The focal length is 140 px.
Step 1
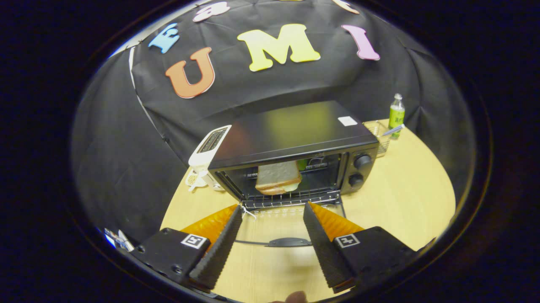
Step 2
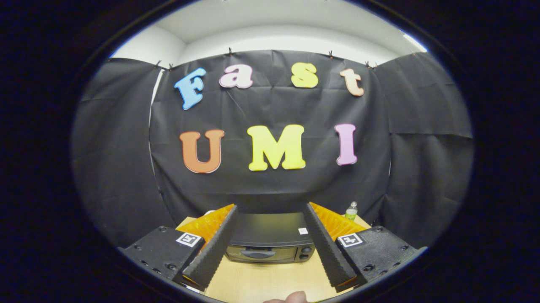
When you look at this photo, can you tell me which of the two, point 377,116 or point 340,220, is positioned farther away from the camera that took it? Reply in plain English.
Looking at point 377,116 and point 340,220, the one further back is point 377,116.
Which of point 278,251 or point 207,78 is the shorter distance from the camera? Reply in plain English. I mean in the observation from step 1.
Of point 278,251 and point 207,78, nearest the camera position is point 278,251.
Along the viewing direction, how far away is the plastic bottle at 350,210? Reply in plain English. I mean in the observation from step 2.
From where the picture was taken, the plastic bottle at 350,210 is about 54.8 centimeters away.
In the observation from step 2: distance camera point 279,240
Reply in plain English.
In camera coordinates, point 279,240 has a depth of 38.1 centimeters.
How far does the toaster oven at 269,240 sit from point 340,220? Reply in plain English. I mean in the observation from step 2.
Straight-line distance, point 340,220 to the toaster oven at 269,240: 38.3 centimeters.
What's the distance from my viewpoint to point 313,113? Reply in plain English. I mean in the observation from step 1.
Point 313,113 lies at roughly 31.4 centimeters from the camera.
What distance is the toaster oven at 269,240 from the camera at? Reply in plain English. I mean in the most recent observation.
In camera coordinates, the toaster oven at 269,240 has a depth of 37.9 centimeters.
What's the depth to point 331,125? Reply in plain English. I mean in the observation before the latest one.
Judging by eye, point 331,125 is 25.5 centimeters from the camera.
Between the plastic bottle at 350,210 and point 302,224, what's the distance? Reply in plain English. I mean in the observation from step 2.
The distance separating the plastic bottle at 350,210 and point 302,224 is roughly 27.7 centimeters.
